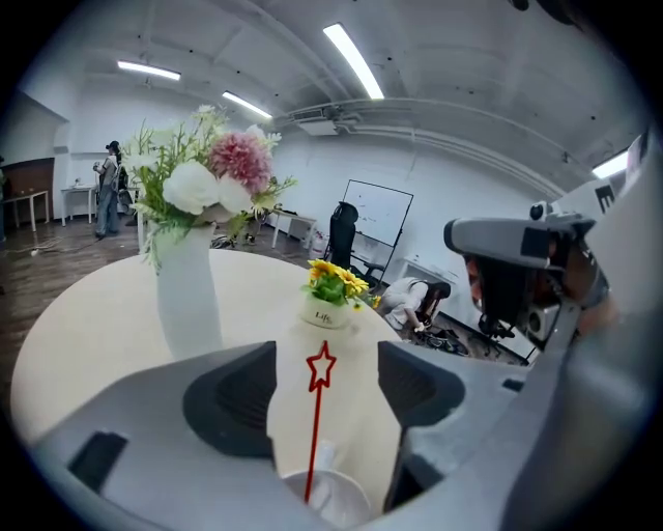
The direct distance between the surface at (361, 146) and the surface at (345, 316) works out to 3.71 metres.
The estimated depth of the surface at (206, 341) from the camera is 0.18 metres.
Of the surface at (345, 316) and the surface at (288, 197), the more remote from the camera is the surface at (288, 197).
